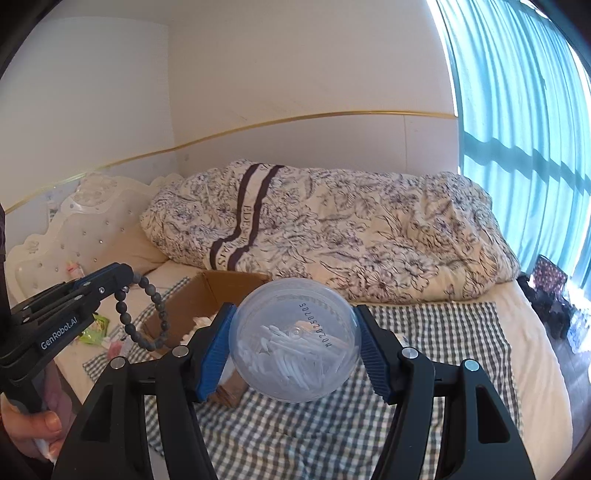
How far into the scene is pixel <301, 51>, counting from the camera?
roughly 100.4 centimeters

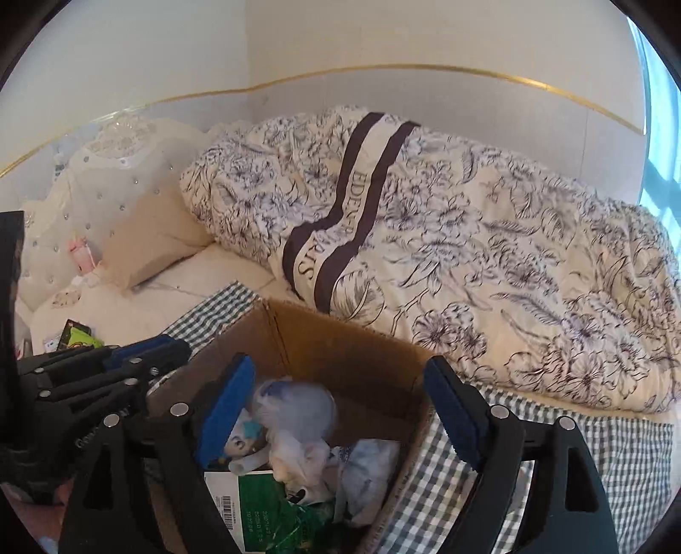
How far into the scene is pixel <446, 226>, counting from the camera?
roughly 52.6 centimeters

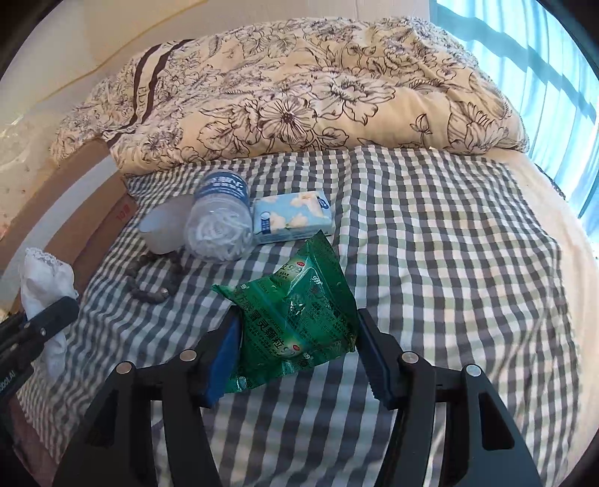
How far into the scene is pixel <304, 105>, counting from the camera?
roughly 29.3 centimeters

